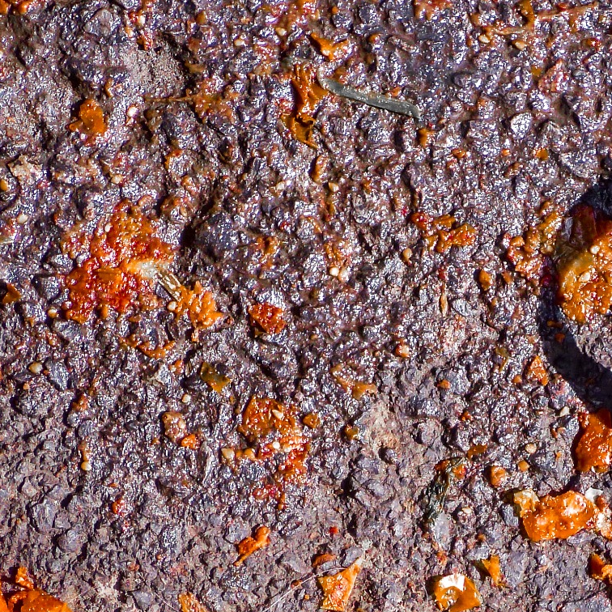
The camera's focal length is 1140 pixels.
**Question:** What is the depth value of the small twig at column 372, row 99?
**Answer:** Maybe 39 cm.

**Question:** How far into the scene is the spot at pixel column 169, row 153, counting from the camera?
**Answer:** Roughly 39 cm.

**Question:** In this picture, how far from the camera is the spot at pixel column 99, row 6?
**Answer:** 39 cm.

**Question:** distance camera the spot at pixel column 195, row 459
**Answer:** It's about 40 cm away.

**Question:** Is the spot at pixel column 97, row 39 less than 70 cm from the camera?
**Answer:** Yep.

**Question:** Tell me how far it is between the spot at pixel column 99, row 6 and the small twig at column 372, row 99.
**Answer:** ~10 cm

